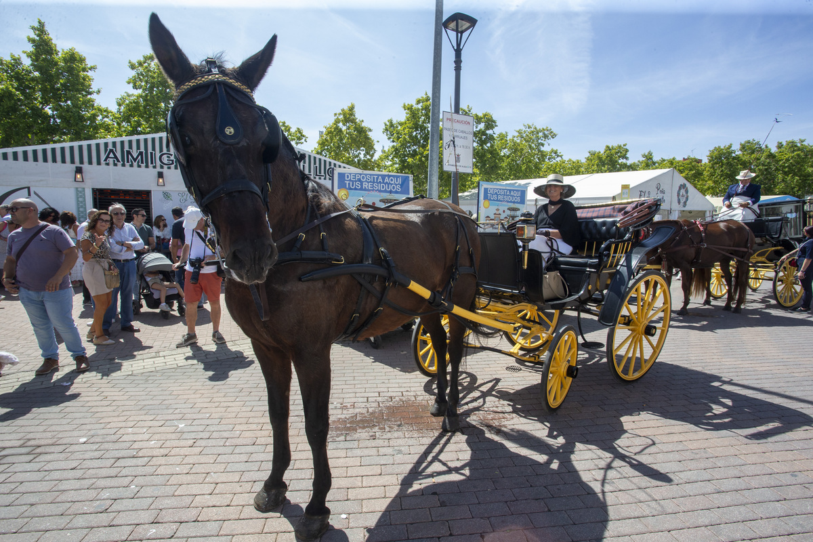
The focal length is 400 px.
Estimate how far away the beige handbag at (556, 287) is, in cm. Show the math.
Endpoints: (554, 270), (554, 299)
Actual size ≈ 31.0 cm
Size in the image = 299 − 270 = 29 px
Depth = focal length × actual size / size in the image = 400 × 31.0 / 29 = 427.6 cm
